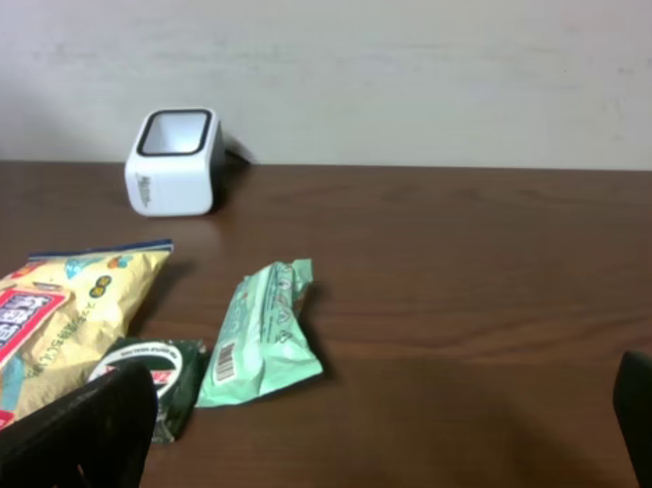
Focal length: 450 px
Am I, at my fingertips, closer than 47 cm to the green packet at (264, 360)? Yes
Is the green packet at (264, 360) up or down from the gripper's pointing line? Down
